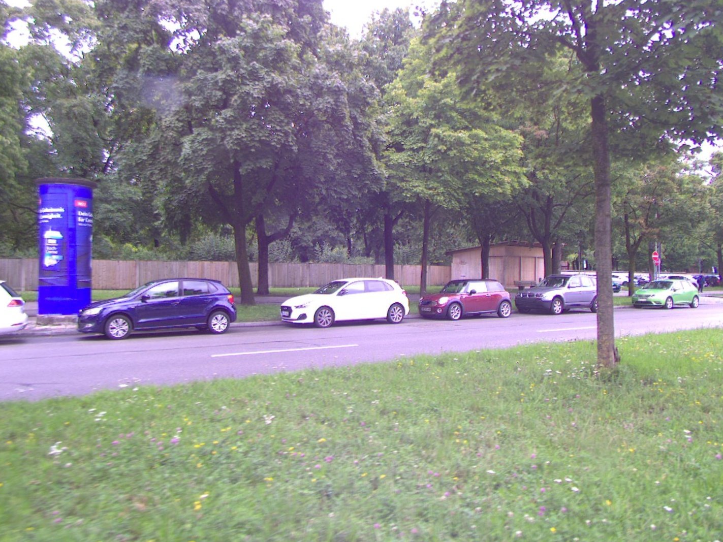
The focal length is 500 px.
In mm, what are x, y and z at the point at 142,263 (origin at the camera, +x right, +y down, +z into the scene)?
(-14198, -442, 31808)

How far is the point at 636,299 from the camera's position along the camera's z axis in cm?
2611

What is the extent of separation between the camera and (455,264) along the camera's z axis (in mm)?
46012

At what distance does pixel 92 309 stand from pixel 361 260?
30.6 metres

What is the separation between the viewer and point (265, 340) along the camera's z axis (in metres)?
10.6

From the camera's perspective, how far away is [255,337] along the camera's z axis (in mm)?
11272

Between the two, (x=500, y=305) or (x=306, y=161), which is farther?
(x=500, y=305)

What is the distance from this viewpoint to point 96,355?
341 inches

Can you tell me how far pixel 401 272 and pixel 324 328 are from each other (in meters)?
31.0

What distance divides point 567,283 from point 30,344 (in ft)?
62.6

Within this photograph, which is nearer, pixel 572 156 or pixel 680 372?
pixel 680 372

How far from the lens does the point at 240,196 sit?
21.9 meters

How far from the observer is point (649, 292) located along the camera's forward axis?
25.5 meters

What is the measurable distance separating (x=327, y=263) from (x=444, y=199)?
69.8ft

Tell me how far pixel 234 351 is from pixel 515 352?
485cm

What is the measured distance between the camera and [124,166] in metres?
16.5

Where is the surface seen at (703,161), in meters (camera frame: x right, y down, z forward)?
(33.30, -10.27, 50.13)

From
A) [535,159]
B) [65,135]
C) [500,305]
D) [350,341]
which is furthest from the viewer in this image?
[65,135]

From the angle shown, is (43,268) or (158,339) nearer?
(158,339)

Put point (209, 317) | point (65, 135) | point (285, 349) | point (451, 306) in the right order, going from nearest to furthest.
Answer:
point (285, 349) → point (209, 317) → point (451, 306) → point (65, 135)

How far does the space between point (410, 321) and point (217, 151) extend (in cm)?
775

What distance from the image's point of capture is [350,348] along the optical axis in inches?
373

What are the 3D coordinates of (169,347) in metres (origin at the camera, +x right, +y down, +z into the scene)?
(-3.69, 1.42, 9.45)
